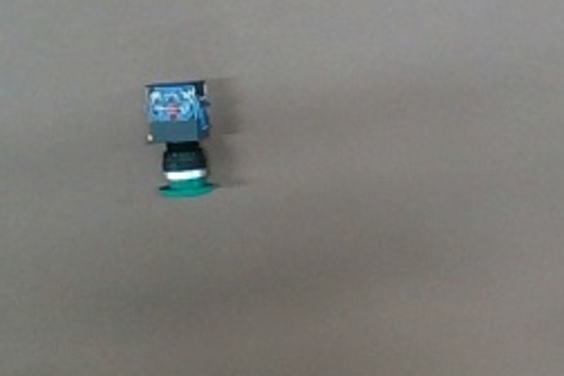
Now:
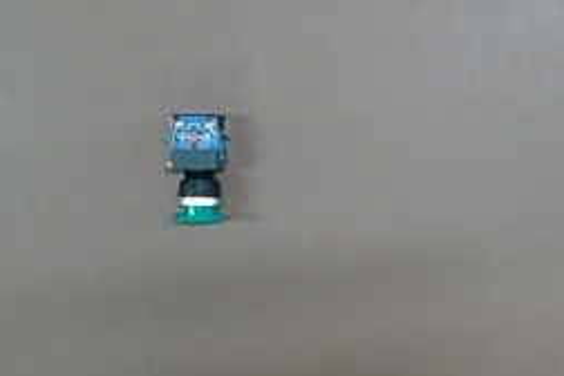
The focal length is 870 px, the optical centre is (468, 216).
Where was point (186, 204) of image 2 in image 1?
[171, 178]
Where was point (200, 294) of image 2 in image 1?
[195, 263]
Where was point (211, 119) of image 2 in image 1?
[189, 88]
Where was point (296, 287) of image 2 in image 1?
[292, 252]
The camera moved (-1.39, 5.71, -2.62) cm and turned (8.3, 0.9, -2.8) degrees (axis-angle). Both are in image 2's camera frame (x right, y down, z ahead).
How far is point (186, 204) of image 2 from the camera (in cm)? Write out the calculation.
In image 1: (171, 178)
Lens distortion: small
Without the rotation = (171, 178) rotated by (-8.3, -0.9, 2.8) degrees = (154, 289)
Parallax in y = 289 - 204 = 85 px
Pixels from centre = 289 - 216 = 73 px
Depth = (focal length * move down - pixels from centre * move ahead) / parallax = (870 * 5.71 - 73 * (-2.62)) / 85 = (4967.7 - (-191.26)) / 85 = 5158.96 / 85 = 60.7 cm
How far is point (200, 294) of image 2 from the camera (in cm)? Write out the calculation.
In image 1: (195, 263)
Lens distortion: small
Without the rotation = (195, 263) rotated by (-8.3, -0.9, 2.8) degrees = (170, 378)
Parallax in y = 378 - 294 = 84 px
Pixels from centre = 378 - 216 = 162 px
Depth = (focal length * move down - pixels from centre * move ahead) / parallax = (870 * 5.71 - 162 * (-2.62)) / 84 = (4967.7 - (-424.44)) / 84 = 5392.14 / 84 = 64.2 cm
